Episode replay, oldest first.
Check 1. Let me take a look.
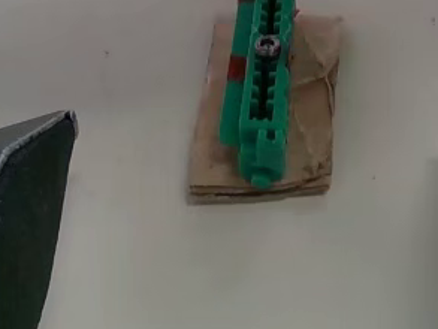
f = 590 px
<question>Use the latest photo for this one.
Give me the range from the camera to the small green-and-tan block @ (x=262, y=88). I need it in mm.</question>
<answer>116mm</answer>
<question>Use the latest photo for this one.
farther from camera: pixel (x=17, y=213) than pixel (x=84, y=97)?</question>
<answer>nope</answer>
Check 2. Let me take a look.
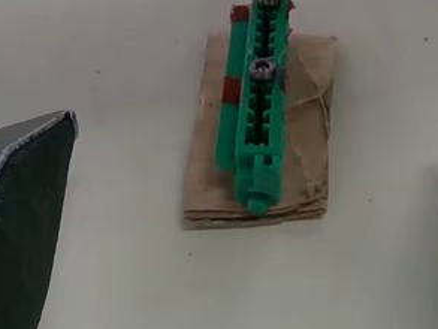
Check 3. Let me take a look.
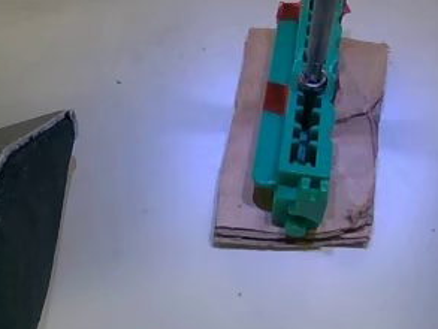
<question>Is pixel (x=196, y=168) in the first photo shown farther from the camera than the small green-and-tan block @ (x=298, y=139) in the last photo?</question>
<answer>yep</answer>
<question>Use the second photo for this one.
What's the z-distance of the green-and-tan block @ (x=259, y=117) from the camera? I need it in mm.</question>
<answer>114mm</answer>
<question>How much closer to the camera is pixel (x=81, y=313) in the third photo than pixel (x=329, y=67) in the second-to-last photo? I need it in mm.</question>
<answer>32mm</answer>
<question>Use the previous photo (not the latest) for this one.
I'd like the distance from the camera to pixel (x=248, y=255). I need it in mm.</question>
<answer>108mm</answer>
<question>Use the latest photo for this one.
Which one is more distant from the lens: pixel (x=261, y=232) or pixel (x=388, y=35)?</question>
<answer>pixel (x=388, y=35)</answer>
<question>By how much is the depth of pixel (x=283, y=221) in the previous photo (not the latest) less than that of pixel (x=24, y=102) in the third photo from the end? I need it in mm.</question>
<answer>21mm</answer>
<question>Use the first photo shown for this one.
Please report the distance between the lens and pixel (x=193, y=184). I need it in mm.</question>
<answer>115mm</answer>
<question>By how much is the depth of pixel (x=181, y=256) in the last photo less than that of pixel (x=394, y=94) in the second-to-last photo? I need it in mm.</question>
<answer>23mm</answer>
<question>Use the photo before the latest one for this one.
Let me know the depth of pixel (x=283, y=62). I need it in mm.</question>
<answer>120mm</answer>
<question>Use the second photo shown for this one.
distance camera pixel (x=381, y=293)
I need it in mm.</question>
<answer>102mm</answer>
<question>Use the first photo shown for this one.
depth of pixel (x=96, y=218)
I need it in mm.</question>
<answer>113mm</answer>
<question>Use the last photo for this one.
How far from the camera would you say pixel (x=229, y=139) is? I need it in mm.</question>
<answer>111mm</answer>
